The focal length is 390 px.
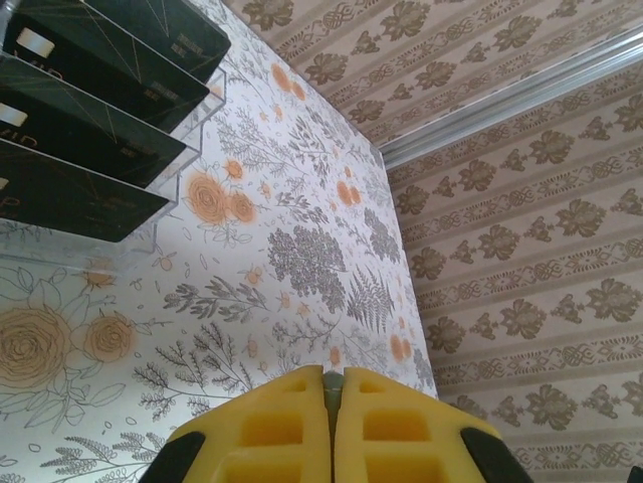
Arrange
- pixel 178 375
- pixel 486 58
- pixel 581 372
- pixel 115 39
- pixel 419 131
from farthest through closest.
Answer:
pixel 419 131 → pixel 486 58 → pixel 581 372 → pixel 178 375 → pixel 115 39

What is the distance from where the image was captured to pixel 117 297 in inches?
9.33

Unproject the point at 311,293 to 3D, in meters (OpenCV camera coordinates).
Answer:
(-0.014, 0.055, 0.423)

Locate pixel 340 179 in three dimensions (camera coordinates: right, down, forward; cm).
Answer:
(2.3, -9.3, 58.5)

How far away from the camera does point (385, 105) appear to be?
2.401 ft

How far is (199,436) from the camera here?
0.198ft

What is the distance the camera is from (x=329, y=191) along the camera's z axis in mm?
540

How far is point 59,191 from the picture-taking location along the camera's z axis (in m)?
0.192

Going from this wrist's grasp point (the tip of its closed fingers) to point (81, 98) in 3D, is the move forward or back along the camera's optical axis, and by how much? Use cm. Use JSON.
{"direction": "forward", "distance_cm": 8.0}

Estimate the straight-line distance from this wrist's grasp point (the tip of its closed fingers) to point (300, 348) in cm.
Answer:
29.2

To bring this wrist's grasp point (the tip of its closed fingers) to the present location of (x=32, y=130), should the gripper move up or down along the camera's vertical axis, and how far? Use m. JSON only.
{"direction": "up", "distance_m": 0.086}

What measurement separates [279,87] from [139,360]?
39.3cm

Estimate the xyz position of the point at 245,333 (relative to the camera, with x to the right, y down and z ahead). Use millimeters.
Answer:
(-65, 75, 321)

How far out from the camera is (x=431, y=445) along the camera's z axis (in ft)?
0.203

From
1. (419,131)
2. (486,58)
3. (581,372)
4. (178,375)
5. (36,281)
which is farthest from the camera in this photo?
(419,131)

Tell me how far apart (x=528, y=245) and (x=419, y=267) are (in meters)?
0.201

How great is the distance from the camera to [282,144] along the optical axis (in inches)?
18.60

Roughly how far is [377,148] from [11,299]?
69.1cm

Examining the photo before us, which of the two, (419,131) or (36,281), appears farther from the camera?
(419,131)

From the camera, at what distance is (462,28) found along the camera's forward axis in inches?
23.28

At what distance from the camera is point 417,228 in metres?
0.804

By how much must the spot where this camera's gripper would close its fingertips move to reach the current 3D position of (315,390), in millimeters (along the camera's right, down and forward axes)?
(-4, -6, -18)

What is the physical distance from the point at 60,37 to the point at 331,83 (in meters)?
0.535

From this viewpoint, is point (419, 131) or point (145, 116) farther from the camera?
point (419, 131)

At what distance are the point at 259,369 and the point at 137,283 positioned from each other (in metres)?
0.125

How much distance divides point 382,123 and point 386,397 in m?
0.762

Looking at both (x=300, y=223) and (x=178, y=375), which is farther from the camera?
(x=300, y=223)
